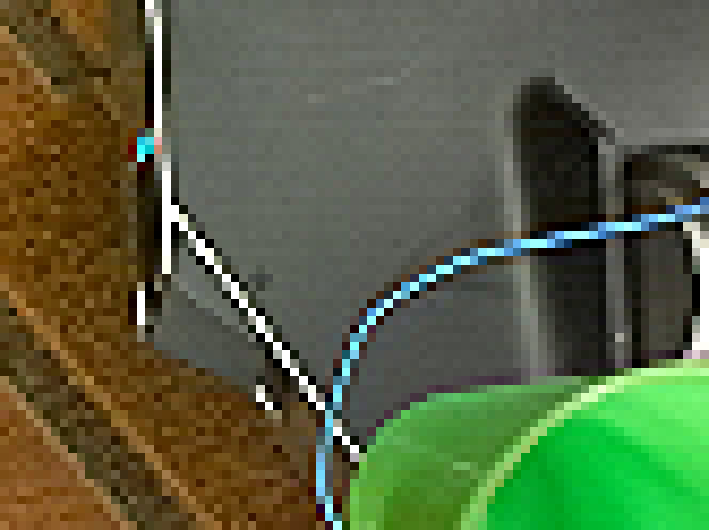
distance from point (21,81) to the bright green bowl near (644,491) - 61.6 cm
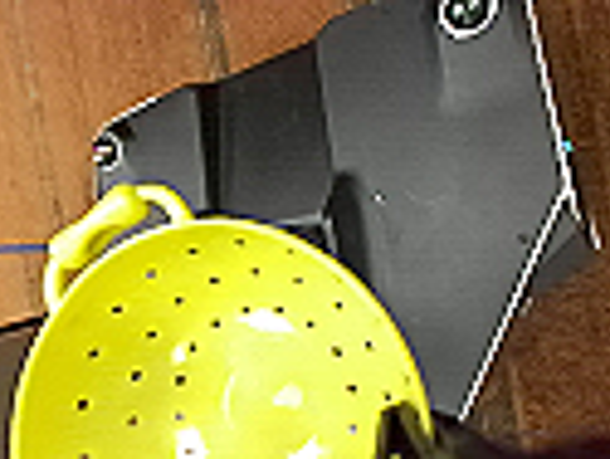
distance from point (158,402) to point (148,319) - 2.8 cm
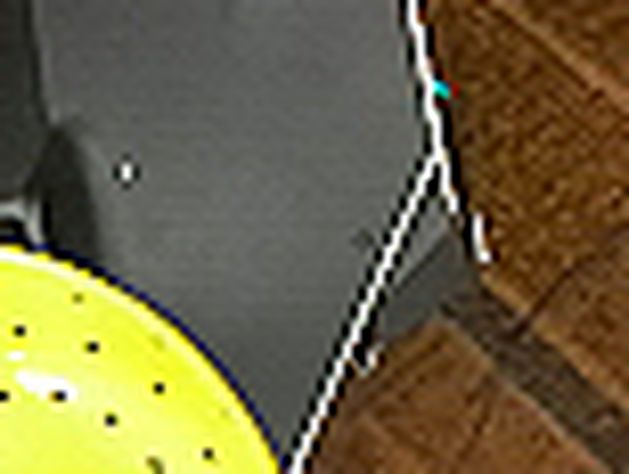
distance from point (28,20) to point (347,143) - 24.4 cm
